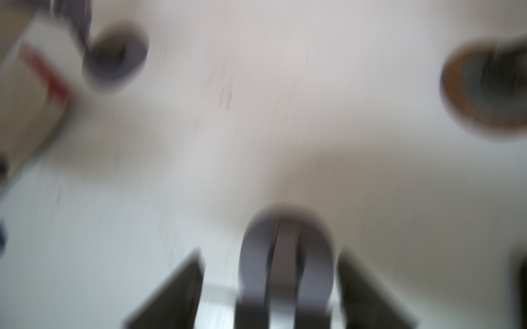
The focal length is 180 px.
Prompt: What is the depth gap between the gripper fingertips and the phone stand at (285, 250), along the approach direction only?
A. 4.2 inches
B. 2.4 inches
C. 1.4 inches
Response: C. 1.4 inches

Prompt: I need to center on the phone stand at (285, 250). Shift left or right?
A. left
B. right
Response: B. right

